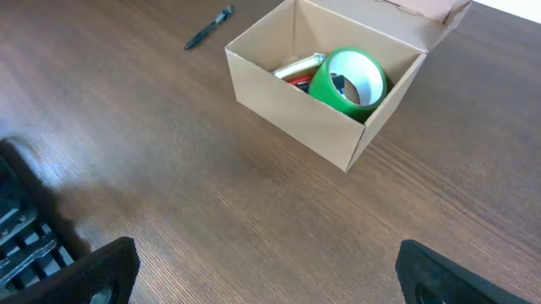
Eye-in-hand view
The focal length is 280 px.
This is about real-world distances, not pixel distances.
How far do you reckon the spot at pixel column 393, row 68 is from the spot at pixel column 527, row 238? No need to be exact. 24 cm
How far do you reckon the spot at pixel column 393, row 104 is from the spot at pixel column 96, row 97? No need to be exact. 43 cm
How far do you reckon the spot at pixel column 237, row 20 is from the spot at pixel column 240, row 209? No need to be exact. 37 cm
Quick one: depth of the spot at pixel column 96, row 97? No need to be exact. 43 cm
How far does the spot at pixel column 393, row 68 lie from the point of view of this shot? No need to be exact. 35 cm
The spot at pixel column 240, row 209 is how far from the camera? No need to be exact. 33 cm
